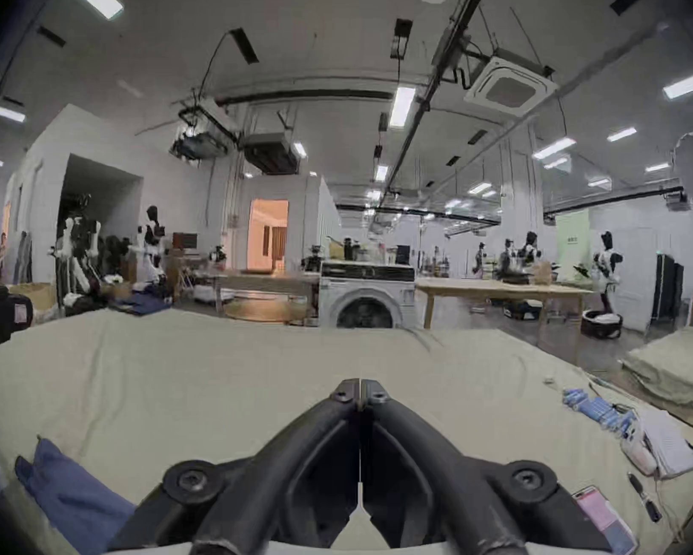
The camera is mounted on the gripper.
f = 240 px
deeper of point (252,170) and point (207,282): point (252,170)
measured depth of point (407,239): 26.3 feet
spatial distance point (541,418) to point (251,245): 22.9 feet
distance camera to point (251,245): 21.3 feet
point (450,399) range from camera: 1.5 feet
depth to point (303,220): 20.7 feet
range to point (541,418): 1.1 feet
